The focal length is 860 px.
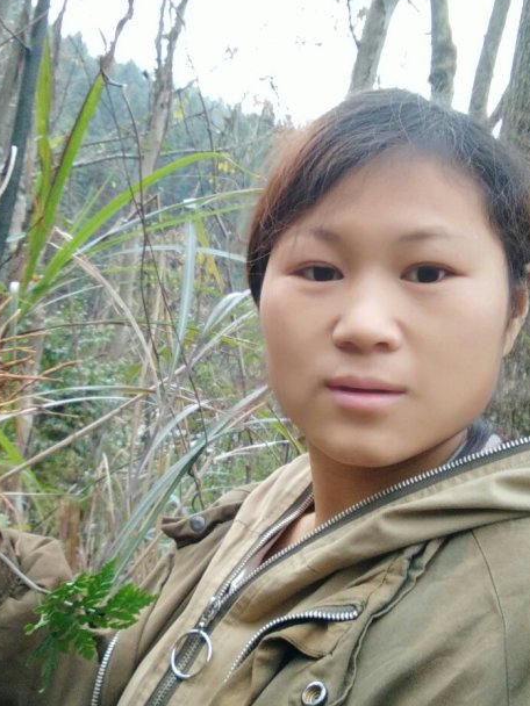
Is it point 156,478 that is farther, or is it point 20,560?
point 156,478

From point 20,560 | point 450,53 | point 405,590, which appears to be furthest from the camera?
point 450,53

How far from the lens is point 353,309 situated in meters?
0.97

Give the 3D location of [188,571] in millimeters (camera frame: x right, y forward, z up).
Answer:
(-120, 1338, -346)

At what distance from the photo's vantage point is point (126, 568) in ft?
6.25

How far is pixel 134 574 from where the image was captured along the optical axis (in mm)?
2090

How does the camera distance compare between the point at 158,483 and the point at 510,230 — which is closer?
the point at 510,230

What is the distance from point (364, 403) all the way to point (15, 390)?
0.66m

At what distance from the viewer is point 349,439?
3.19 feet

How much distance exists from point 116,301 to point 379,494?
1.17 m

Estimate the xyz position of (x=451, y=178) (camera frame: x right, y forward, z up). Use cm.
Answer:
(22, 105, 21)

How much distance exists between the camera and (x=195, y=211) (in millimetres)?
2153

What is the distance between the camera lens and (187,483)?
269 centimetres

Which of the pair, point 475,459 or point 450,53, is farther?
point 450,53

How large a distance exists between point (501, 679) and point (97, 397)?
4.18 feet

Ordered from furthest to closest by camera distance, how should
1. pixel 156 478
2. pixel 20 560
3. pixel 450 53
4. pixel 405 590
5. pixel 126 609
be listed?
1. pixel 450 53
2. pixel 156 478
3. pixel 20 560
4. pixel 126 609
5. pixel 405 590

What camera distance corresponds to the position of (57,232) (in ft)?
6.77

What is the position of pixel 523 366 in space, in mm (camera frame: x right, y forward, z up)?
(822, 2822, -45)

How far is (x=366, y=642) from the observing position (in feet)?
2.79

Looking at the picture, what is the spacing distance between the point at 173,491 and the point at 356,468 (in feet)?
3.68

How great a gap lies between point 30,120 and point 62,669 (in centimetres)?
115

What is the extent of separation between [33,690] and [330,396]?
68 cm

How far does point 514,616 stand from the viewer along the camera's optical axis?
2.54 feet
